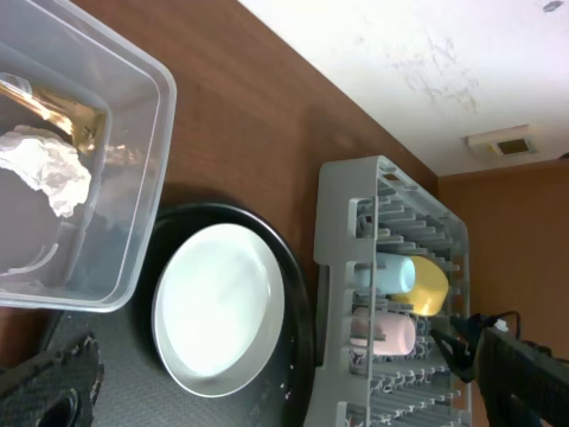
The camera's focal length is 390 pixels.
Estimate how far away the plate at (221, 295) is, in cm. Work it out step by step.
Real size ~ 18.7 cm
Opposite edges: (209, 397), (227, 223)
Size in pixels = sqrt((227 - 209)**2 + (397 - 223)**2) = 175 px
Distance from the camera = focal length * real size / size in pixels = 390 * 18.7 / 175 = 41.7 cm
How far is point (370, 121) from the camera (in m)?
0.805
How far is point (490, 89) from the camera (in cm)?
68.4
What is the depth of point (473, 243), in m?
1.019
